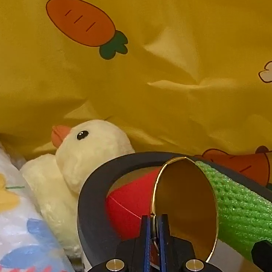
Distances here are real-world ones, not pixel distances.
Q1. Can you estimate how far pixel <222, 135> is from pixel <60, 26>? Roughly is fine.
A1. 33 centimeters

Q2. what is distance of pixel <68, 246> to the camera
Roughly is fine.
A2. 27 centimeters

Q3. Check the photo: how much farther is pixel <92, 82> than pixel <60, 26>? Roughly is fine.
A3. 8 centimeters

